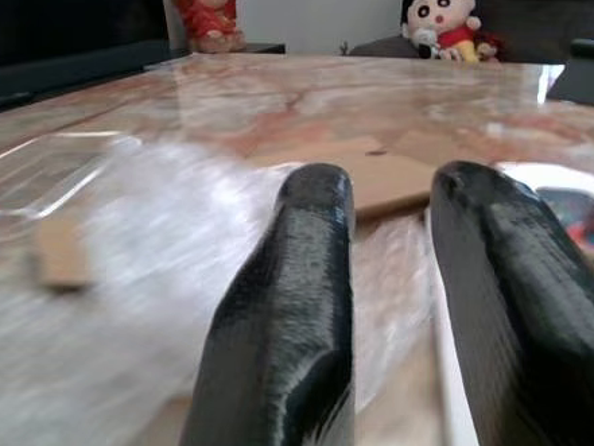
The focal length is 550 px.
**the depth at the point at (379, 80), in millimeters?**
That's 752 mm.

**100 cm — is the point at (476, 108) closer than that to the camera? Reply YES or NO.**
YES.

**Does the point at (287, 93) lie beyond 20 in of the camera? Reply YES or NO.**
YES.

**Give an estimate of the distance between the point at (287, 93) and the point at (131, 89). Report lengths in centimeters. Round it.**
That's roughly 24 cm.

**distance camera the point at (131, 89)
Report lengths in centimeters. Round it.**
It's 79 cm away.

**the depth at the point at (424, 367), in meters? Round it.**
0.21 m from the camera.

